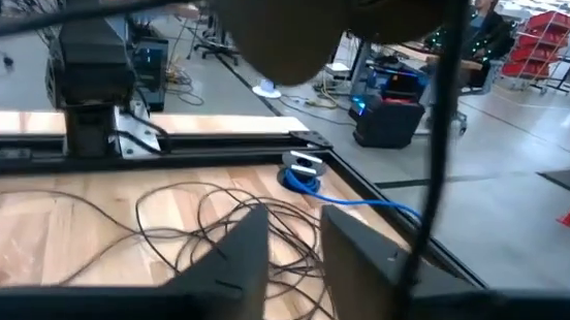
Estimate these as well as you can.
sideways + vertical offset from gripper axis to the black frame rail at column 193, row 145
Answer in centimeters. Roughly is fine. left: 12 and down: 10
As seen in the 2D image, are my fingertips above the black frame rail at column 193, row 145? no
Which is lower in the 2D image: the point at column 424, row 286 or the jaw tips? the point at column 424, row 286
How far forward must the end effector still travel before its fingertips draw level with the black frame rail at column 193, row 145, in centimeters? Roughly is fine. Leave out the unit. 39
